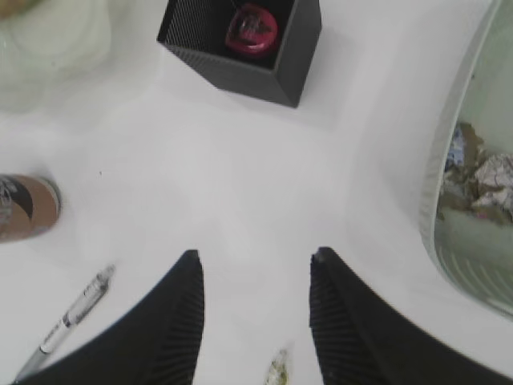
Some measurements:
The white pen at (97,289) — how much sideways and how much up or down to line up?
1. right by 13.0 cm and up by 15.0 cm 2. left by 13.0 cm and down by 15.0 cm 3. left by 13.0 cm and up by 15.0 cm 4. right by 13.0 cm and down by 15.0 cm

2.

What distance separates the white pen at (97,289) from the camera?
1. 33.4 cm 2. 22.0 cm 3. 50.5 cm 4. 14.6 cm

1.

